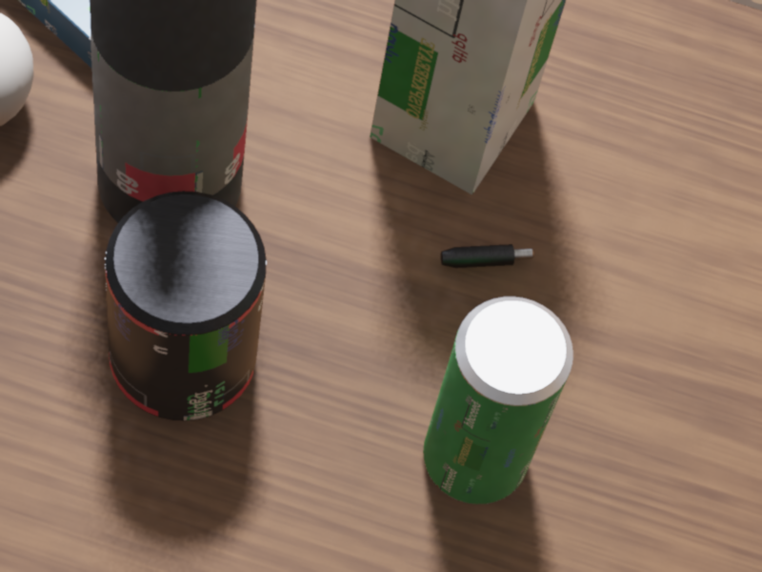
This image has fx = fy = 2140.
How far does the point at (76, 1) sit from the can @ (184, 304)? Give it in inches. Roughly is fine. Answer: 9 in
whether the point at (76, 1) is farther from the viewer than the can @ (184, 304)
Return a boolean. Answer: true
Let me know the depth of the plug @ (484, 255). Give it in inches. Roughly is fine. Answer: 44 in
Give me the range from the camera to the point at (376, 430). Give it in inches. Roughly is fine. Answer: 42 in
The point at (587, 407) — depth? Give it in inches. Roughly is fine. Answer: 43 in
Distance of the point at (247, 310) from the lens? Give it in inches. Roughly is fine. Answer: 38 in
